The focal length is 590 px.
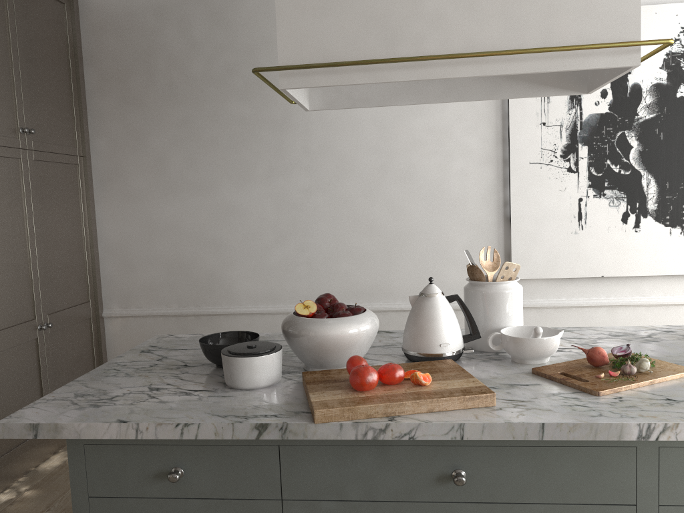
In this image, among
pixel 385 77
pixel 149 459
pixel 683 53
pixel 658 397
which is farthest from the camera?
pixel 683 53

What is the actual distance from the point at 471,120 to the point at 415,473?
214 centimetres

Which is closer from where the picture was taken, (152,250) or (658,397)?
(658,397)

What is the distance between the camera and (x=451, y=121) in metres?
3.05

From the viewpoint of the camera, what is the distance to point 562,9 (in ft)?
4.77

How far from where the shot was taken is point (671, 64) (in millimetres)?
2870

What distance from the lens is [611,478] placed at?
1280 mm

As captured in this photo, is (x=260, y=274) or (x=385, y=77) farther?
(x=260, y=274)

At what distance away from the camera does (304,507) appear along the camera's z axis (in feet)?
4.48

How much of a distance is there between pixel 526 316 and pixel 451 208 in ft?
2.26

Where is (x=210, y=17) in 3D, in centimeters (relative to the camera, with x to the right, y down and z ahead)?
(-70, -126, 313)

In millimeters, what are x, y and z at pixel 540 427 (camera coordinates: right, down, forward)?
(400, 346, 1195)

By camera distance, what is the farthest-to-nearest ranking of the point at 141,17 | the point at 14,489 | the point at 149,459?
1. the point at 141,17
2. the point at 14,489
3. the point at 149,459

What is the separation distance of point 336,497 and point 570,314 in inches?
83.2

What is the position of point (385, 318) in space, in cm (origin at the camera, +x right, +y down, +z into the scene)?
(23, 34, 319)

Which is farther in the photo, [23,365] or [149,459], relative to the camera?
[23,365]

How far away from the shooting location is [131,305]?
334 cm

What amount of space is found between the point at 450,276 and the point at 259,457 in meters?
1.95

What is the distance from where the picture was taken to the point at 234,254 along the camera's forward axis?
3.25 m

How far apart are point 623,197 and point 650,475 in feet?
6.53

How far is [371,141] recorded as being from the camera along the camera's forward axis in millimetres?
3104

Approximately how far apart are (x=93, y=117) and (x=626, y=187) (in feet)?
9.28

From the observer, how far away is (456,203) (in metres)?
3.09
